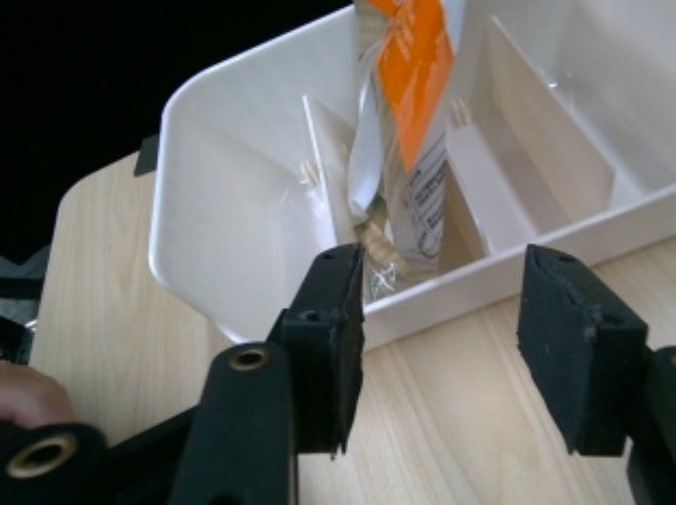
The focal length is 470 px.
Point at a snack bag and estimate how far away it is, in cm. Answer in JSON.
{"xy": [409, 16], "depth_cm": 14.3}
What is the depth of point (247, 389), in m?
0.063
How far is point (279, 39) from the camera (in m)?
0.234
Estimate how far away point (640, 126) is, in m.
0.242
